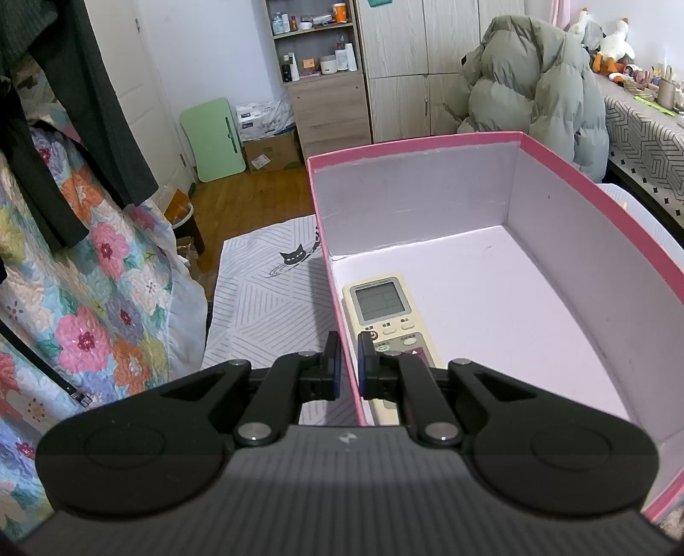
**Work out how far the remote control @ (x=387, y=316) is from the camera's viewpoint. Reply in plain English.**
Relative to the camera, the remote control @ (x=387, y=316) sits at a depth of 23.6 cm.

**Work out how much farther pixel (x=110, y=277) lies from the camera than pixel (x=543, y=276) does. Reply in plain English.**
Measured from the camera, pixel (x=110, y=277) sits behind pixel (x=543, y=276) by 47.6 cm.

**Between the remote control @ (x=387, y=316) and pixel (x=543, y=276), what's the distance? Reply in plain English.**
The real-world distance between the remote control @ (x=387, y=316) and pixel (x=543, y=276) is approximately 16.3 cm.

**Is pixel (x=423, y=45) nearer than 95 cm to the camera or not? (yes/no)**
No

